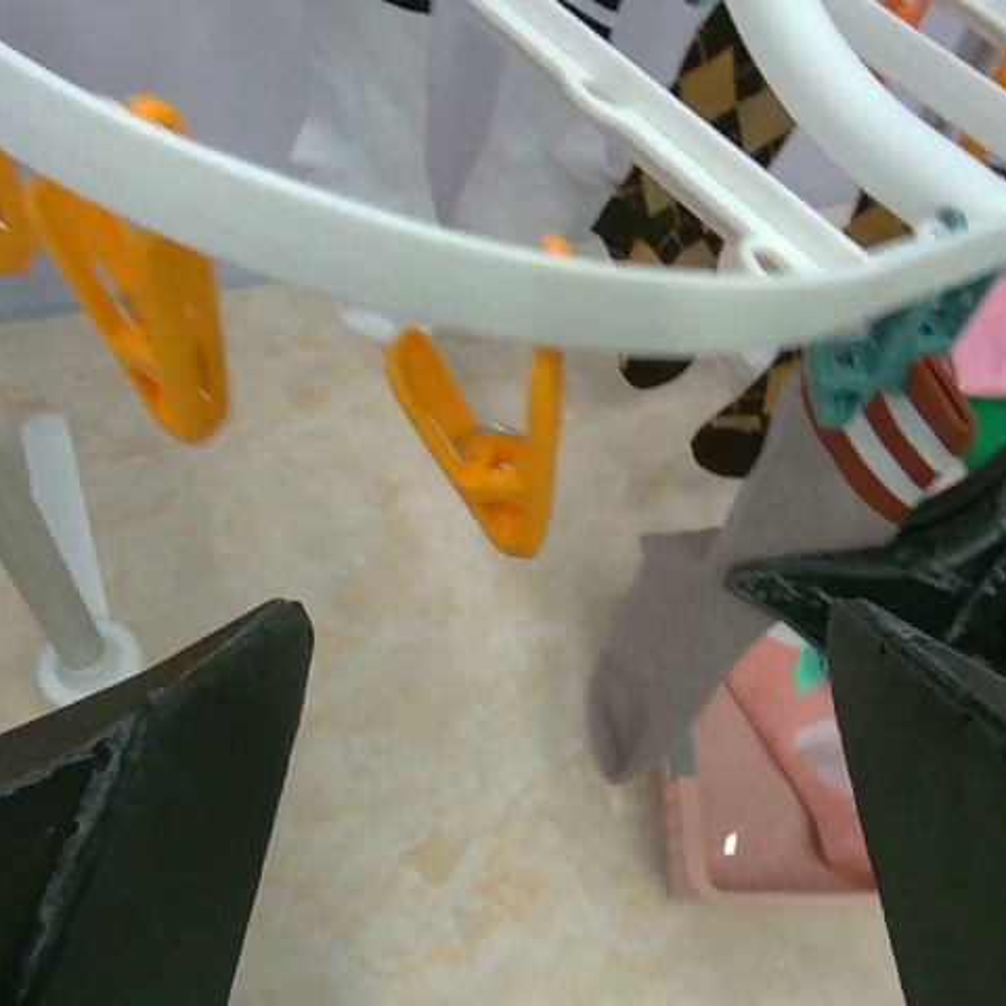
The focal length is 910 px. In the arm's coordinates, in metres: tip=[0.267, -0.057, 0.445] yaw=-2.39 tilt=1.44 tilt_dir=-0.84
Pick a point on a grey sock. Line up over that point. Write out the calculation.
Grey sock: at (688, 627)
Where the gripper would land: (434, 943)
Gap right in the picture: about 0.090 m
Gap up in the picture: about 0.101 m
Picture right, in the arm's axes = (cos(yaw), sin(yaw)) = (cos(-2.39), sin(-2.39)) = (-0.731, -0.683)
Picture up, in the arm's axes = (-sin(yaw), cos(yaw)) = (0.683, -0.731)
Move = gap right * picture right + gap up * picture up = 0.090 * (-0.731, -0.683) + 0.101 * (0.683, -0.731) = (0.003, -0.135) m
Target = tip + move = (0.267, -0.057) + (0.003, -0.135) = (0.270, -0.192) m
Length of the move = sqrt(0.003^2 + (-0.135)^2) = 0.135 m
Lined up to begin with (within 0.02 m)? 0.135 >= 0.02, so no
